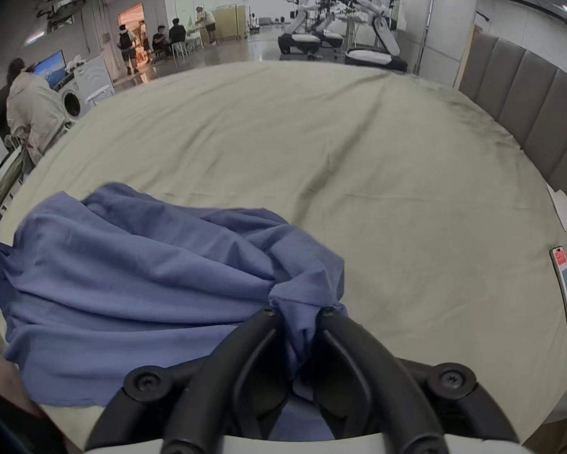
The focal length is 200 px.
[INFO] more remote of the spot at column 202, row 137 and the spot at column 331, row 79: spot at column 331, row 79
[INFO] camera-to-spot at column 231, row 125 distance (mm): 325
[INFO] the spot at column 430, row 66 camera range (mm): 1705
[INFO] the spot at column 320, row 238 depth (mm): 196
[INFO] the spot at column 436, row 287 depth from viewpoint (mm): 159
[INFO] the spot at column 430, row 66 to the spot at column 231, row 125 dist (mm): 3201
